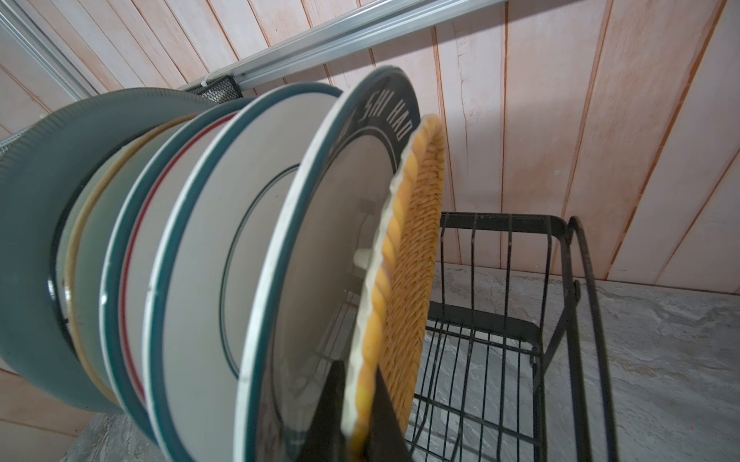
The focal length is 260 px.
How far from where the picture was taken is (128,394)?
0.315ft

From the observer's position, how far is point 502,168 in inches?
13.38

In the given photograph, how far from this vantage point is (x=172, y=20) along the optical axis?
0.39 meters

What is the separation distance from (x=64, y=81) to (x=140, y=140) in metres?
0.66

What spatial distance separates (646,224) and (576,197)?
0.08 meters

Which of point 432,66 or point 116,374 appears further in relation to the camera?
point 432,66

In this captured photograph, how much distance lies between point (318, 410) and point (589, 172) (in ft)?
1.27

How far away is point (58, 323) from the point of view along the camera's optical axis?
0.14 m

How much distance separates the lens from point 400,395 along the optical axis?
128 mm

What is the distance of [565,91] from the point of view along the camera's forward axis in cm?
26.2

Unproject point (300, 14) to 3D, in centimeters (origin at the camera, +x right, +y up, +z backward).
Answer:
(-6.1, 24.1, -31.3)

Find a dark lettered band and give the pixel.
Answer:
(402, 94)

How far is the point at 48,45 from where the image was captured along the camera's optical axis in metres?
0.50

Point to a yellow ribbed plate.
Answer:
(416, 240)

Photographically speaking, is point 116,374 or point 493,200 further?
point 493,200

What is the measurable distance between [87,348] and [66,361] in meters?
0.04

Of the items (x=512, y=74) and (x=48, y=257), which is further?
(x=512, y=74)

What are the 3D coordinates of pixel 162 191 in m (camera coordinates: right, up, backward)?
(-0.075, 0.013, -0.103)

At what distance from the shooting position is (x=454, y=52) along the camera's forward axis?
0.28 metres
